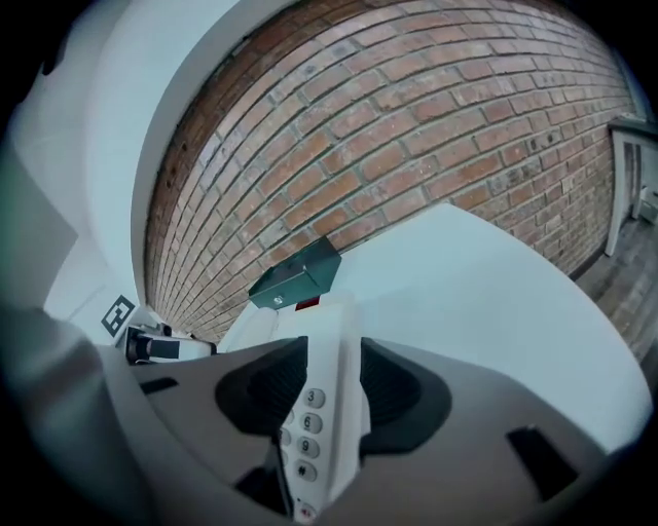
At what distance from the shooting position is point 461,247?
0.20 meters

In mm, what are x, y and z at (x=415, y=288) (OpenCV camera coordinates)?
(119, 36, 200)

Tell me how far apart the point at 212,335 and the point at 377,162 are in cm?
162.1

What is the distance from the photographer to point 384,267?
28.2 centimetres

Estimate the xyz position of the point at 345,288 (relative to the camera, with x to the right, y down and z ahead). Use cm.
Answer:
(3.0, 5.0, 29.8)

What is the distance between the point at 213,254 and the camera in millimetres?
568

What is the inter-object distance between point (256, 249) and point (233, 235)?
0.10 m

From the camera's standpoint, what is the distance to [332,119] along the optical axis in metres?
0.28

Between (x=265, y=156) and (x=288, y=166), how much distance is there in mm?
73

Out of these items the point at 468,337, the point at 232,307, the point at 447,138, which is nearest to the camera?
the point at 468,337

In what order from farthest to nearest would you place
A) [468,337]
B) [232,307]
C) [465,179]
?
[232,307]
[465,179]
[468,337]

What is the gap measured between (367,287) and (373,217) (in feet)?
0.67

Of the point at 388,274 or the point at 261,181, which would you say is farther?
the point at 261,181

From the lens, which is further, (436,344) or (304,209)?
(304,209)

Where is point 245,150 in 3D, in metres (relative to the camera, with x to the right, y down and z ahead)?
(-0.236, -0.311, 0.344)

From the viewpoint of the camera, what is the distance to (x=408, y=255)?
0.26 metres

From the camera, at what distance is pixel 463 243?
0.645 ft

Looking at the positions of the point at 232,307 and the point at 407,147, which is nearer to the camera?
the point at 407,147

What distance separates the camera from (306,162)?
0.34 metres

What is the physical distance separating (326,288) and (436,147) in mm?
408

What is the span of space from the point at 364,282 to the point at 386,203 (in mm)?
212

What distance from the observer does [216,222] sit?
482 millimetres

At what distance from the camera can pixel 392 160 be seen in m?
0.31
